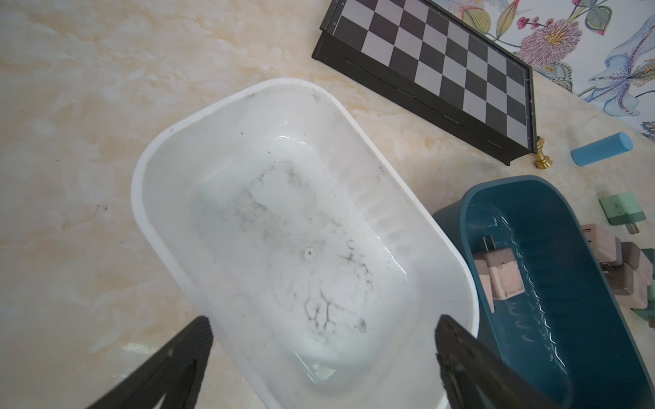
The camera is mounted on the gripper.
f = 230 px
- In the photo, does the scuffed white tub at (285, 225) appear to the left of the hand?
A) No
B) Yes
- B
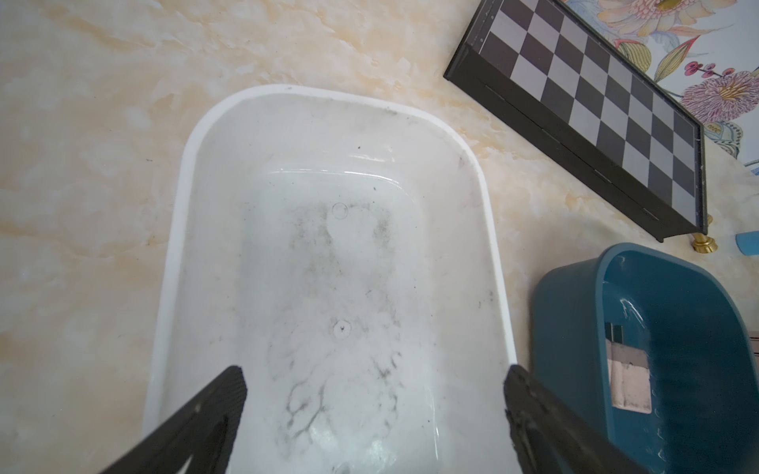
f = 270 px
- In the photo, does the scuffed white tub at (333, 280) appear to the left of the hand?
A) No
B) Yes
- B
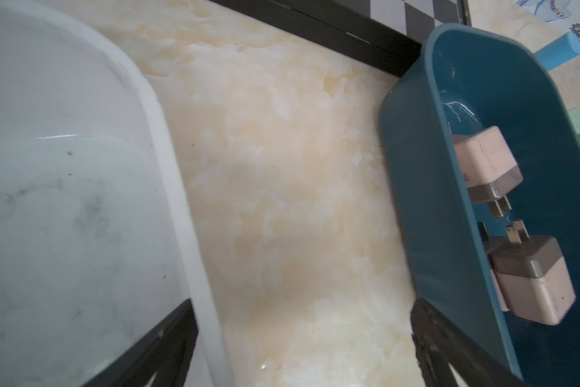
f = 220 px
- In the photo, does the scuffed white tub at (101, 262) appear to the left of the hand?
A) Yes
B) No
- A
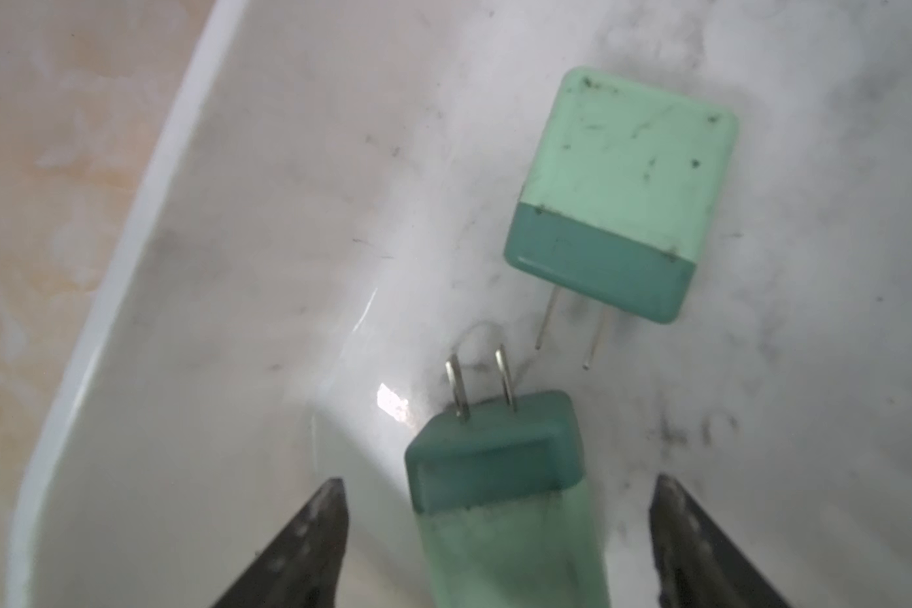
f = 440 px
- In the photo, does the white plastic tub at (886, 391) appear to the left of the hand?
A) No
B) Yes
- A
